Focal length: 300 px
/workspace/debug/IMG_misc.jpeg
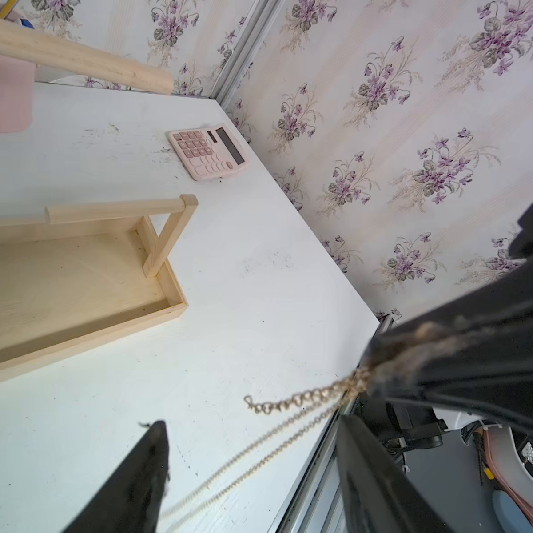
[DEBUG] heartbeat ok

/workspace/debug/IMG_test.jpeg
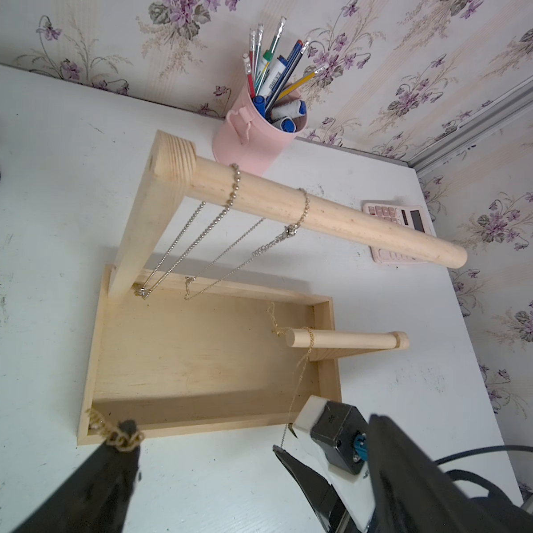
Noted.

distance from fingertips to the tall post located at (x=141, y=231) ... 0.112 m
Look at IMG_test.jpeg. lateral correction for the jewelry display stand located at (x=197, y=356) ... left by 0.071 m
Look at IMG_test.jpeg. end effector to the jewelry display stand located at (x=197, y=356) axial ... 0.204 m
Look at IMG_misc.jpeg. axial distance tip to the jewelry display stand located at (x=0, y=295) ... 0.206 m
